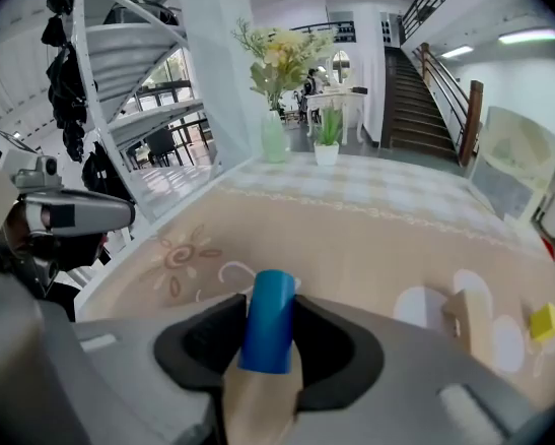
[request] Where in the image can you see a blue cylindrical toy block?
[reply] (x=269, y=331)
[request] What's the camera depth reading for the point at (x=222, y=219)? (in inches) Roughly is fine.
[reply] 9 in
